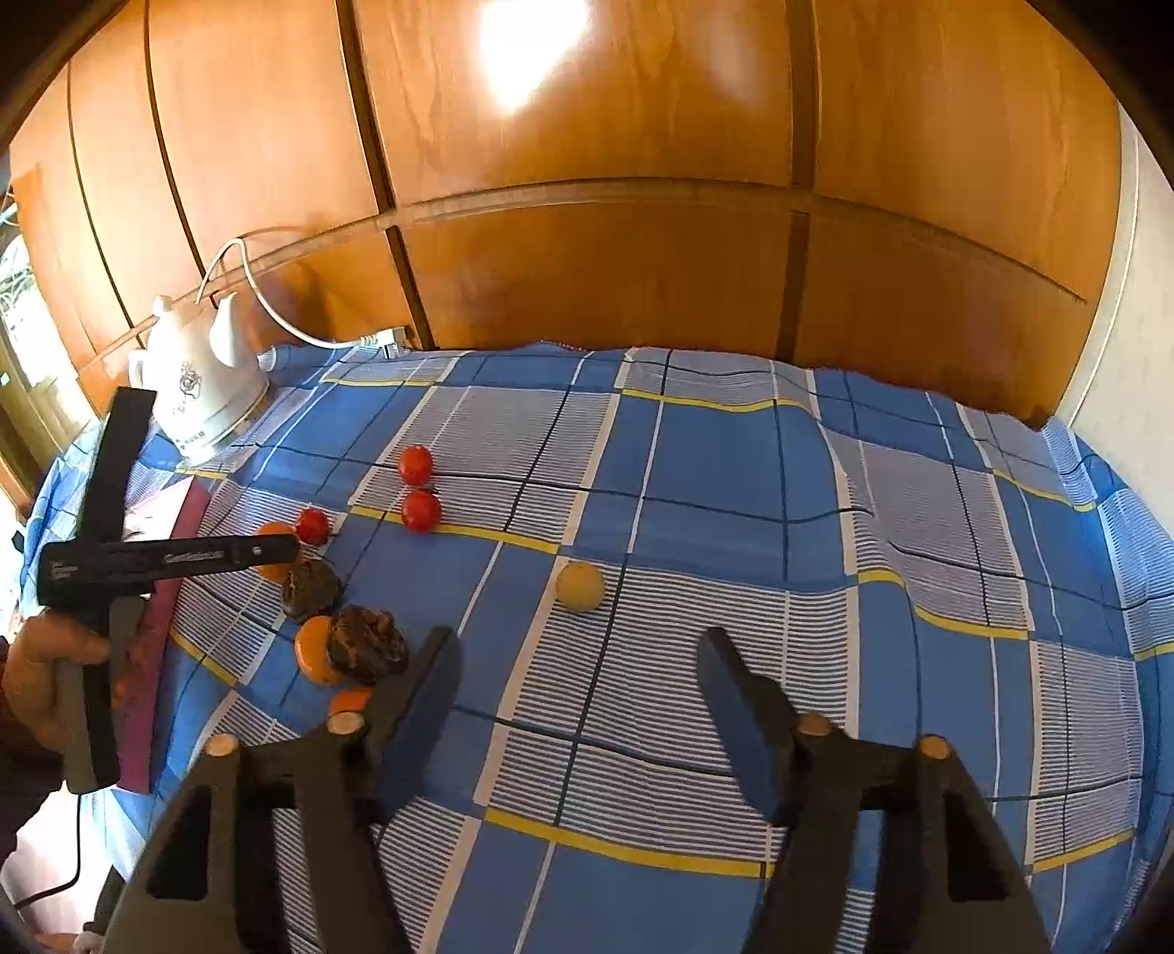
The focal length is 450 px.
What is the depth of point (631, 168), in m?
0.29
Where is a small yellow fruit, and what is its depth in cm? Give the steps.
Location: (580, 584)
Edges: (554, 587), (606, 587)
Span in the image = 606 − 554 = 52 px
Actual span ≈ 2.8 cm
Depth = focal length × actual span ÷ span in the image = 450 × 2.8 ÷ 52 = 24.2 cm
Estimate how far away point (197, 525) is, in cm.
31.0
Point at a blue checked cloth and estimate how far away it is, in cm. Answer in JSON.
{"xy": [733, 470], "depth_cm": 29.7}
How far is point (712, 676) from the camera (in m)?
0.10
